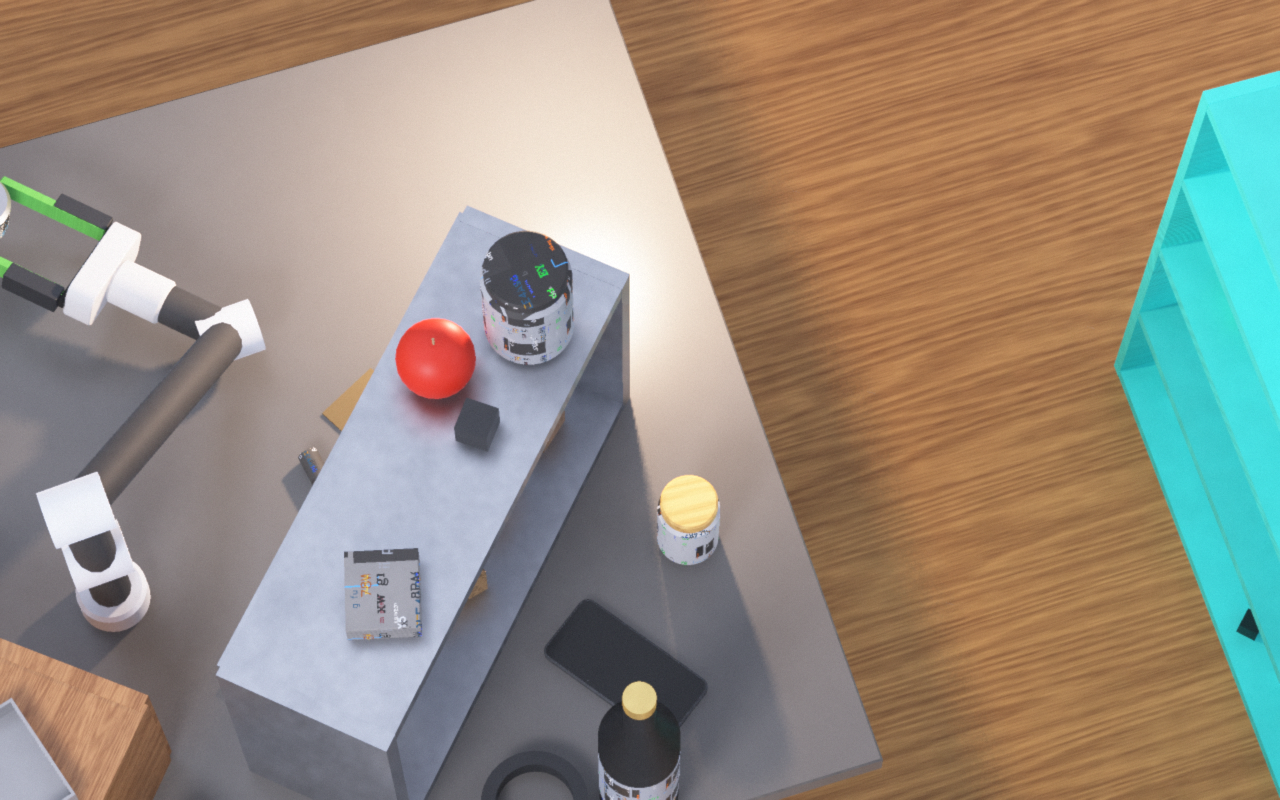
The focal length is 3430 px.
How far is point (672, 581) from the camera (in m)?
3.389
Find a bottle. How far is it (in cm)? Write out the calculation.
Position in the image: (639, 748)
Edges: (598, 741), (680, 741)
Size in the image = 680 − 598 = 82 px
Real size ≈ 7.4 cm
Distance = focal length × real size / size in the image = 3430 × 7.4 / 82 = 309.5 cm
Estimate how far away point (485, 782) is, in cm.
328.4
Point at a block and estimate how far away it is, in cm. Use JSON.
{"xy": [477, 424], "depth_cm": 310.2}
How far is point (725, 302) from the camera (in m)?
4.411
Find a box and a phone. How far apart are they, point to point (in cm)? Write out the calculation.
Box: at (382, 594), depth ≈ 304.4 cm
Phone: at (621, 660), depth ≈ 334.9 cm
Difference across the image ≈ 22.6 cm
Depth difference = 334.9 − 304.4 = 30.5 cm
Straight-line distance = √(difference across the image² + depth difference²) = √(22.6² + 30.5²) = 38.0 cm
